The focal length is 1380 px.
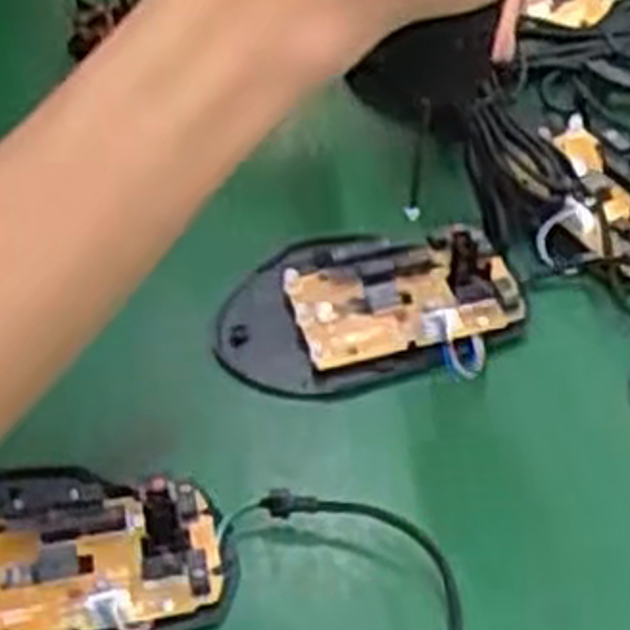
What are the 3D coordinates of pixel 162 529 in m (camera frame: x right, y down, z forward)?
(-0.047, 0.066, 0.431)

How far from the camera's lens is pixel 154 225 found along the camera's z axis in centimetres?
37.3

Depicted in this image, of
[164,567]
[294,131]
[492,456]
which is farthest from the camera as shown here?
[294,131]

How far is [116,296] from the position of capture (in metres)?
0.38

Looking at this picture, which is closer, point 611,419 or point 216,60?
point 216,60

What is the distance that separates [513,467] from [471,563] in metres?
0.04

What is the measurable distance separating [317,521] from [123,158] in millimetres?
142

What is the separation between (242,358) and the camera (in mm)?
497

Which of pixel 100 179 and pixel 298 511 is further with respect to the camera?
pixel 298 511

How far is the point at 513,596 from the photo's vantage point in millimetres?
426

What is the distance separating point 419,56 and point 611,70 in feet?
0.65

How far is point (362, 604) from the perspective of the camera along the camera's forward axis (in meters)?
0.42

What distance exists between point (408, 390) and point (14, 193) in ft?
0.58

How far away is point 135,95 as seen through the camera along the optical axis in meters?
0.36

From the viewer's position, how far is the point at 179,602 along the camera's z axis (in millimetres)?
420

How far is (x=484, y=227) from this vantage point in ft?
1.76

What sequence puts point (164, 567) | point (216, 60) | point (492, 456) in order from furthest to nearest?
point (492, 456) > point (164, 567) > point (216, 60)

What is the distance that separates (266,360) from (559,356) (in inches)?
4.13

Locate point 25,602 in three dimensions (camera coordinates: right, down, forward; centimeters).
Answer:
(-8.7, 8.6, 41.9)

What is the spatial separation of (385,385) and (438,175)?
0.384 ft

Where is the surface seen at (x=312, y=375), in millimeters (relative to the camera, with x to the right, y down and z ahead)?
(-1, 21, 490)

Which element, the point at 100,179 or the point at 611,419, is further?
the point at 611,419

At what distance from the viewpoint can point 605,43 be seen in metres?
0.61
